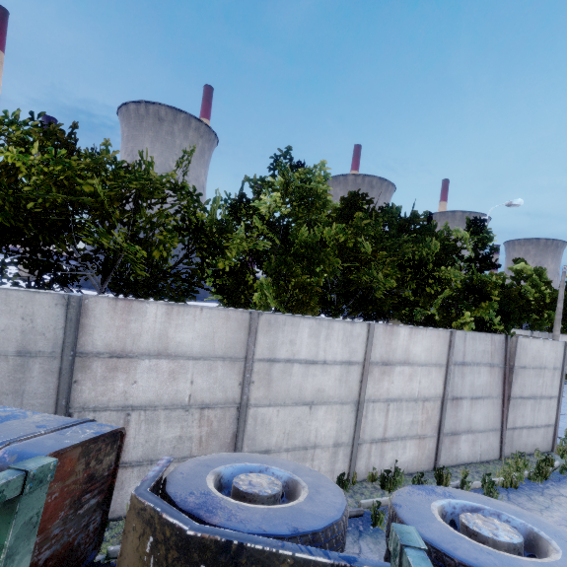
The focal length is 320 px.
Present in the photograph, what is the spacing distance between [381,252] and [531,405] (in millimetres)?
6968

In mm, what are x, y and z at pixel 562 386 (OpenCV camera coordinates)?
(9377, 3455, 10204)

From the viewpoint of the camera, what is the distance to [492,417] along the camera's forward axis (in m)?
9.06

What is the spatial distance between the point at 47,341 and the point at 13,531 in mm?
4377

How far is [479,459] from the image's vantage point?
8762 mm

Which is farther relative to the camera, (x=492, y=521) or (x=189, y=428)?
(x=189, y=428)

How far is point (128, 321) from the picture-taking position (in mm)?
5285

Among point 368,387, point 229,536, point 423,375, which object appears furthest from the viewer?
point 423,375

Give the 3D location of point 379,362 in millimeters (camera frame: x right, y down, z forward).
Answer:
(2258, 1868, 7295)

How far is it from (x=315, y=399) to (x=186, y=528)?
5.41m

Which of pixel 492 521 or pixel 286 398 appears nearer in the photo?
pixel 492 521

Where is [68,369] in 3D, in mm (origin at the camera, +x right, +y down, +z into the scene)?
(-3256, 1312, 4832)

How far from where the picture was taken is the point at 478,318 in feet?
40.4

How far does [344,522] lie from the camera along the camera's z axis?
1.89m

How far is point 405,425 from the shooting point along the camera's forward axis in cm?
765

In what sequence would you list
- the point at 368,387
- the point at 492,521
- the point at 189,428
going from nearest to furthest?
1. the point at 492,521
2. the point at 189,428
3. the point at 368,387

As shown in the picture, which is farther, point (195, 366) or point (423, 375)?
point (423, 375)

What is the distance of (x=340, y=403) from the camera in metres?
6.86

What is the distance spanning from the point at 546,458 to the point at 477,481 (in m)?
3.15

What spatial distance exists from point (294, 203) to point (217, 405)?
17.4 ft

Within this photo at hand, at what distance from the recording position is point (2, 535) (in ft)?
3.79

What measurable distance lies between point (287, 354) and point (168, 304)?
2479 mm

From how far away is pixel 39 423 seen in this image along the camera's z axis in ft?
6.95
